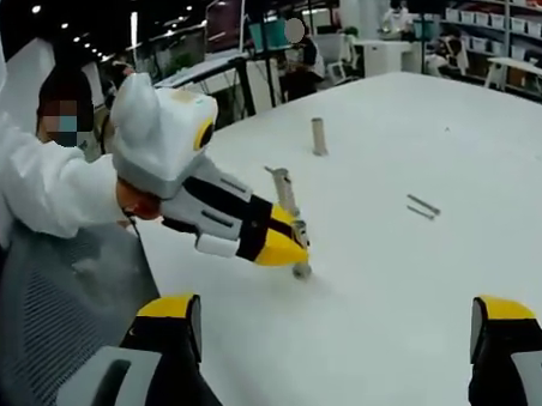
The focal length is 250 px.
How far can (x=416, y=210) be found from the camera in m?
0.277

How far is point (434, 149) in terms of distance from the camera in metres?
0.377

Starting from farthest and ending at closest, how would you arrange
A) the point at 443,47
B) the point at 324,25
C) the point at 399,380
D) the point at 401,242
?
the point at 324,25, the point at 443,47, the point at 401,242, the point at 399,380

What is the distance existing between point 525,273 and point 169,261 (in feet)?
1.360

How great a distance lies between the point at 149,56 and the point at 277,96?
3.578 m

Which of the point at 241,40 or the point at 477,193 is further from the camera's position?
the point at 241,40

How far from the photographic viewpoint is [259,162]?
18.36 inches

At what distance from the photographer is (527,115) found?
1.387 feet

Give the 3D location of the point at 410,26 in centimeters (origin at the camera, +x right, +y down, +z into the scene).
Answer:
(214.1, -292.0, 296.5)

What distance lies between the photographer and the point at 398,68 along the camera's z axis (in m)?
2.893

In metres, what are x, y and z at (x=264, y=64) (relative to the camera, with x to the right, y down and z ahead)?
(-0.105, -1.210, 2.009)

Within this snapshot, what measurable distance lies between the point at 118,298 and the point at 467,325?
0.355 metres

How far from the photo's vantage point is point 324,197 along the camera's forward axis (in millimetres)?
341

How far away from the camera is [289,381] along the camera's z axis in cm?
16.5

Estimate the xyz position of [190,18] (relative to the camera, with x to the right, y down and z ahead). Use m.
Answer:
(-1.894, -3.663, 4.042)

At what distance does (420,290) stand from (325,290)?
90 millimetres

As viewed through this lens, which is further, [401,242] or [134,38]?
[134,38]

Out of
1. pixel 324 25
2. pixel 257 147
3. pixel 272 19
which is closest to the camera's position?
pixel 257 147

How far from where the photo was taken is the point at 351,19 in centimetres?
452.7

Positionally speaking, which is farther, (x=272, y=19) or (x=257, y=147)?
(x=272, y=19)

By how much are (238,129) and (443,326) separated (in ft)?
1.986

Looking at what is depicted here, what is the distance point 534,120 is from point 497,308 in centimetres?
76.9

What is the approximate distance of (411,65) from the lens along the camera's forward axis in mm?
3008
